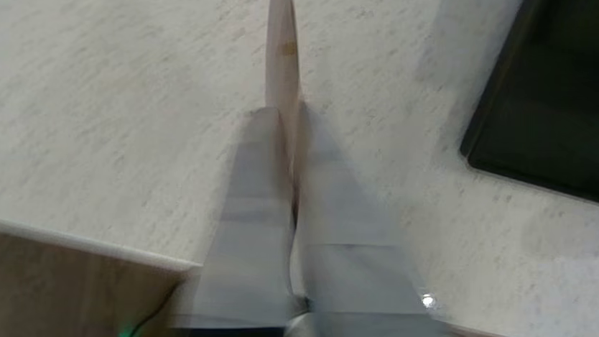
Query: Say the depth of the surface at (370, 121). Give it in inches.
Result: I'd estimate 10.3 inches.
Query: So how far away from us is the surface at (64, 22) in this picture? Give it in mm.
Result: About 215 millimetres from the camera.
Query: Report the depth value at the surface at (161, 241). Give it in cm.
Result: Looks like 25.9 centimetres.
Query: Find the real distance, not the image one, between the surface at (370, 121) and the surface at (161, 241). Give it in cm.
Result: Roughly 13.3 centimetres.
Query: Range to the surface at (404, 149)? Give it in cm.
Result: I'd estimate 27.0 centimetres.
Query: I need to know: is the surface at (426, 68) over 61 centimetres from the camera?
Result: No
